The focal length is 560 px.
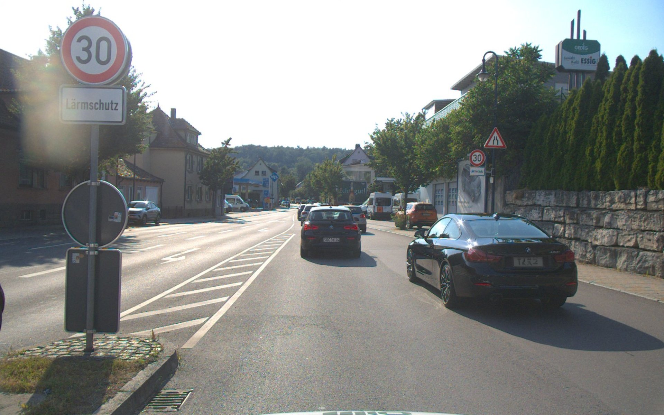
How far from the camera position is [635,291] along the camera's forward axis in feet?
32.3

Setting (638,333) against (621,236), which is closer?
(638,333)

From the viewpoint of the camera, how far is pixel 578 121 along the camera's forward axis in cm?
1677

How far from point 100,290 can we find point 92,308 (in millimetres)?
1750

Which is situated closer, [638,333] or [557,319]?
[638,333]

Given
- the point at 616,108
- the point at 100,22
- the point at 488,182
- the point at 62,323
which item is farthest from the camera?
the point at 488,182

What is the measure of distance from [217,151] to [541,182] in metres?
44.8

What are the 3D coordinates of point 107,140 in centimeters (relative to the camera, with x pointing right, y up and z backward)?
(-1179, 312, -2858)

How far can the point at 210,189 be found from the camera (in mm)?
59185

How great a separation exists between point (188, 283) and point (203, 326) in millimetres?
4123

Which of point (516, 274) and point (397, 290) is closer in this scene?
point (516, 274)

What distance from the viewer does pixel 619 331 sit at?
22.6 ft

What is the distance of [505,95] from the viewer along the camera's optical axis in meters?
21.6

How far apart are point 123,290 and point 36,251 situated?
969 cm

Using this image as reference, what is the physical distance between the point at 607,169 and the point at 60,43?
14.1m

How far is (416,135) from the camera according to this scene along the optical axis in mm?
32391

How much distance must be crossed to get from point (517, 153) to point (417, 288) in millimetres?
12236

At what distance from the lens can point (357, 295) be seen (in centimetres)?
950

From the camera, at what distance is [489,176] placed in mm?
22605

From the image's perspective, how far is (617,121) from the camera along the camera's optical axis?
15018 millimetres

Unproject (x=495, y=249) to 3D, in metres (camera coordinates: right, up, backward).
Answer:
(2.11, -0.58, -7.47)

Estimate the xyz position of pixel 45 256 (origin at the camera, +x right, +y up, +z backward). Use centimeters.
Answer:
(-840, -144, -1608)

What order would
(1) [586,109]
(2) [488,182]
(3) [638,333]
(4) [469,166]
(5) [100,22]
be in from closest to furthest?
1. (5) [100,22]
2. (3) [638,333]
3. (1) [586,109]
4. (4) [469,166]
5. (2) [488,182]
